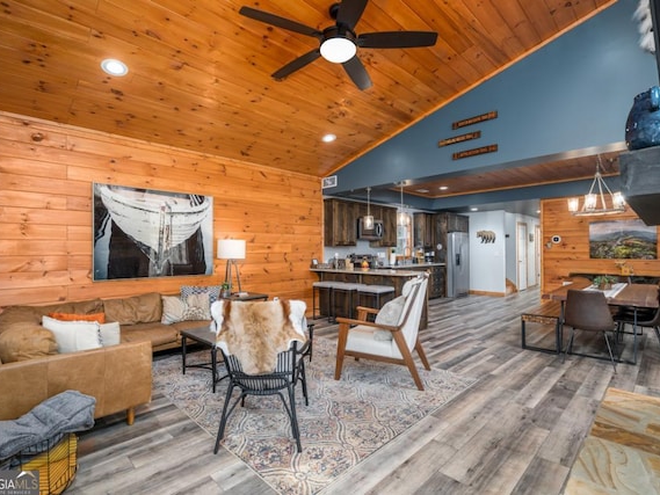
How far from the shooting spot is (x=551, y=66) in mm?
3715

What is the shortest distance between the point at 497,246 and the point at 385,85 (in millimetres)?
6880

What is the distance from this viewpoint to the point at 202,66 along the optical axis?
3354mm

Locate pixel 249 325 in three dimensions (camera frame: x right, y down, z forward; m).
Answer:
(-0.53, 0.52, 2.33)

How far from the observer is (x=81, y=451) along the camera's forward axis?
2251 mm

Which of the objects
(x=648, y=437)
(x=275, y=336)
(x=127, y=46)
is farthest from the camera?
(x=127, y=46)

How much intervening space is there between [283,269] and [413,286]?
312 centimetres

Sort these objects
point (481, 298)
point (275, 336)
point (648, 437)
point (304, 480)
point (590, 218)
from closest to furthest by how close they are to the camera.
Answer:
point (648, 437) → point (304, 480) → point (275, 336) → point (590, 218) → point (481, 298)

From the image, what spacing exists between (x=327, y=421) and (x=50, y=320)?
219 cm

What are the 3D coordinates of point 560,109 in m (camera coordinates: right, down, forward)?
(2.45, -1.46, 3.64)

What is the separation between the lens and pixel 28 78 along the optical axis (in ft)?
10.3

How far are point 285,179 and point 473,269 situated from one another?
6486mm

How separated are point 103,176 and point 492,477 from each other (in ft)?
15.2

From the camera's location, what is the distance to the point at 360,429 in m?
2.47

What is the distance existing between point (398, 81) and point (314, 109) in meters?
1.06

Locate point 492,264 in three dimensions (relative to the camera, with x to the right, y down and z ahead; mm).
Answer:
(4451, 476, 9456)

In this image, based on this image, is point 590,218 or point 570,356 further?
point 590,218

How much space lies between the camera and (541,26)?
11.7ft

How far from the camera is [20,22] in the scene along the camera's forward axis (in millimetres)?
2630

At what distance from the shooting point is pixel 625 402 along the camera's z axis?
185 cm

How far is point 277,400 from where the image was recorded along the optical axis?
2.98 m

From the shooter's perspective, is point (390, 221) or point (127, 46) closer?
point (127, 46)

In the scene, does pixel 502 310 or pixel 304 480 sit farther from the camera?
pixel 502 310
